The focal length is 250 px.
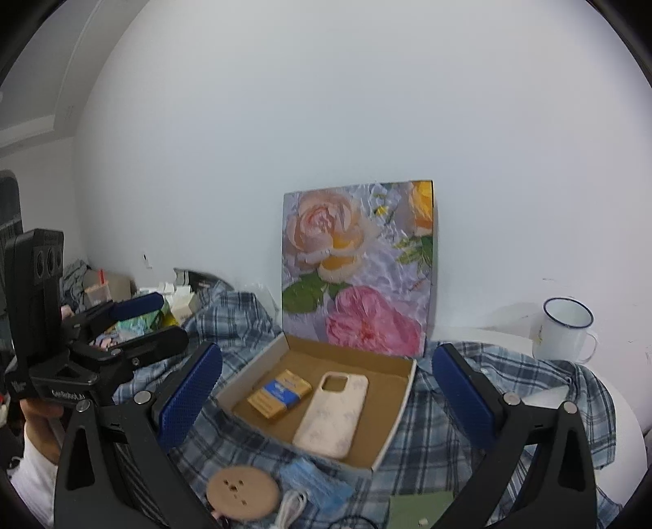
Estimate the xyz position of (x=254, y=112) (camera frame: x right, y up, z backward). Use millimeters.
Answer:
(-169, 380, -494)

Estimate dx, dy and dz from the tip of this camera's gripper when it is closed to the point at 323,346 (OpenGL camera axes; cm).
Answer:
(-0.4, -8.9, -28.0)

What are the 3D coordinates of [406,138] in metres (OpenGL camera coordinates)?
(0.147, 0.241, -0.392)

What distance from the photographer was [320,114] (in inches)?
17.26

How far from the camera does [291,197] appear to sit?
1.632 feet

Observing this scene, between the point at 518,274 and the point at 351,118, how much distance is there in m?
0.441

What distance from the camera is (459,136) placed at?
350mm

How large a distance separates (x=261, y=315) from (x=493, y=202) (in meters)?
0.533

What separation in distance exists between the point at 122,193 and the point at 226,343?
3.477 feet

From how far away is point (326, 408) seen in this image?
1.017 feet

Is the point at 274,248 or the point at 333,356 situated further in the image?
the point at 274,248

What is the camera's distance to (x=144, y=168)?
0.757 m

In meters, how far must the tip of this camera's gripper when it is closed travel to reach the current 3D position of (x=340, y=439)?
0.217

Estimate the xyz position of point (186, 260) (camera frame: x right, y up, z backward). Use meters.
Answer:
(-0.483, 0.038, -0.777)

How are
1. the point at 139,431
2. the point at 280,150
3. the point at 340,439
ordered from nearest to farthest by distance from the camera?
the point at 139,431, the point at 340,439, the point at 280,150

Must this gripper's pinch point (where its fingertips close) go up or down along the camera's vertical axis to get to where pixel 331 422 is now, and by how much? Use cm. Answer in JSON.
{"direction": "down", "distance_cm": 16.2}

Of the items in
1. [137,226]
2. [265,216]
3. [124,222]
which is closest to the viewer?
[265,216]

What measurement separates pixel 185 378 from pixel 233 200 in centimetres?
60.1

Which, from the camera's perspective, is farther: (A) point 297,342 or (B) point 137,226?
(B) point 137,226

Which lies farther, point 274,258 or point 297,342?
point 274,258

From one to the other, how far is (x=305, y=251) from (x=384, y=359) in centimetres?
25.2

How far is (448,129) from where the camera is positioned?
35.3 centimetres

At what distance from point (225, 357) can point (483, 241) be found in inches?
20.98

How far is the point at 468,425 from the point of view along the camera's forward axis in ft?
0.219

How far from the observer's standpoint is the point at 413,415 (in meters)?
0.289

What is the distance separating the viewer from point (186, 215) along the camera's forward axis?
70.4 cm

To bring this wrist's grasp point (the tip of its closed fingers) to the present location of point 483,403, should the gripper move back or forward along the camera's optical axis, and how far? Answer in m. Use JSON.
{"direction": "back", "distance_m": 0.067}
